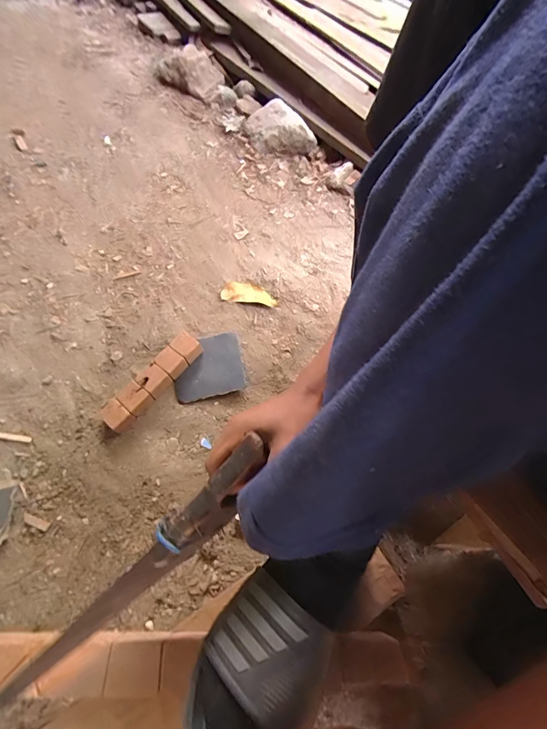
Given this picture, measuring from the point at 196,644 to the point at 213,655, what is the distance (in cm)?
6.4

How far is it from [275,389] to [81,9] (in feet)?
4.56

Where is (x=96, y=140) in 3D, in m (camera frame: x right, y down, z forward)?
(-0.429, -0.546, 0.880)

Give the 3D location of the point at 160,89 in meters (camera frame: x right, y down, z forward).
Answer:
(-0.312, -0.760, 1.000)

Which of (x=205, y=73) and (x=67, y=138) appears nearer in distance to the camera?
(x=67, y=138)

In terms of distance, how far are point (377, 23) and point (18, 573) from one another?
163.3cm

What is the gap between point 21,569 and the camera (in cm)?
46.7

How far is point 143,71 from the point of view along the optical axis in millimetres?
1037

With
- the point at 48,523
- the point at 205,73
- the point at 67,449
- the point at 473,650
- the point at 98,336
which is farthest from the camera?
the point at 205,73

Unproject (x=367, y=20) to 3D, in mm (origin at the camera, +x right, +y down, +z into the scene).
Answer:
(292, -1077, 1132)

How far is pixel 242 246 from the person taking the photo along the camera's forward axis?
743 millimetres

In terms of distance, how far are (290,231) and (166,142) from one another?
1.326ft

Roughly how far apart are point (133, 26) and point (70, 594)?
1.45 meters

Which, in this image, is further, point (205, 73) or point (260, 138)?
point (205, 73)

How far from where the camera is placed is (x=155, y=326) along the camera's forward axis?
0.65m

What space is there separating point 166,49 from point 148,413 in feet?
3.51

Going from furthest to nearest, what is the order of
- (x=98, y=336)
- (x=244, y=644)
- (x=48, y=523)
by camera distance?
(x=98, y=336) > (x=48, y=523) > (x=244, y=644)

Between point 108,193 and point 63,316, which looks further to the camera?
point 108,193

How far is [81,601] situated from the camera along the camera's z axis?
455 millimetres

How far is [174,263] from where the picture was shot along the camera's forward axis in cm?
71.3

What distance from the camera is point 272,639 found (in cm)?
29.1

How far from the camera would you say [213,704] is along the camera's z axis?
11.28 inches

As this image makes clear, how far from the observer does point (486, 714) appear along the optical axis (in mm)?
220
